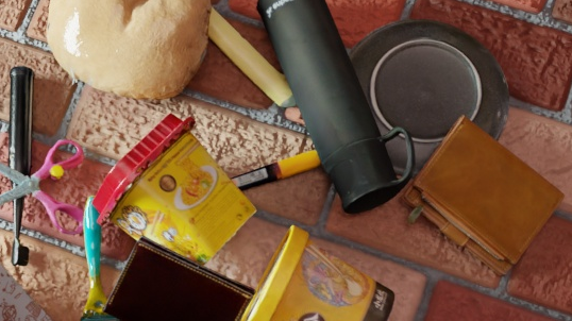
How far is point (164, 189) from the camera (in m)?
0.885
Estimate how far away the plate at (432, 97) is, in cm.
100.4
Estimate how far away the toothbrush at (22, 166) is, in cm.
100.6
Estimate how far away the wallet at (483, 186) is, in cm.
96.3
